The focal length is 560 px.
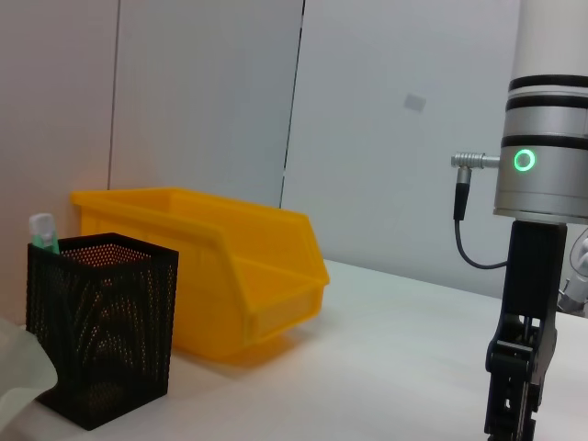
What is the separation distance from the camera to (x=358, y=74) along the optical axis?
894 millimetres

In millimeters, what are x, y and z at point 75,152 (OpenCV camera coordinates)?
(-205, -69, 546)

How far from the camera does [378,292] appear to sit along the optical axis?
2.494 feet

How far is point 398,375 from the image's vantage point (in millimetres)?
502

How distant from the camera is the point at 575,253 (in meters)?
1.92

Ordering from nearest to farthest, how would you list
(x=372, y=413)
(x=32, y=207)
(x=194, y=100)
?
(x=372, y=413) → (x=32, y=207) → (x=194, y=100)

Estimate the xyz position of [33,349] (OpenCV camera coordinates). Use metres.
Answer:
(-0.164, 0.082, 0.364)

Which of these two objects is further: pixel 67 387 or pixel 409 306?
pixel 409 306

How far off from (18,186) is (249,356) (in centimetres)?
25.3

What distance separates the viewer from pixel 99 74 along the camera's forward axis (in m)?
0.56

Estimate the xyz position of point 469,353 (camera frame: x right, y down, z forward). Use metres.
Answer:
(0.186, 0.133, 0.575)

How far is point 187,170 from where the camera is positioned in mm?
713

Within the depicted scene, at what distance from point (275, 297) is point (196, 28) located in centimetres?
37.3

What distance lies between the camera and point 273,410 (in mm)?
416

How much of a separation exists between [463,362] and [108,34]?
0.47 meters

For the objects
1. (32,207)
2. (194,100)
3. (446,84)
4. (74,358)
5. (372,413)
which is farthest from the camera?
(446,84)

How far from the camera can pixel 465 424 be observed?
430mm

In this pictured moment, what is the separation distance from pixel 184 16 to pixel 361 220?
425 millimetres

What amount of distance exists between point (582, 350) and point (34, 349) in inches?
21.76

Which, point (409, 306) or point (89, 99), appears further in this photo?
point (409, 306)

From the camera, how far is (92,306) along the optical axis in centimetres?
35.2

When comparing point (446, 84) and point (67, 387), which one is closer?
point (67, 387)

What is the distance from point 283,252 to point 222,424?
0.706 feet
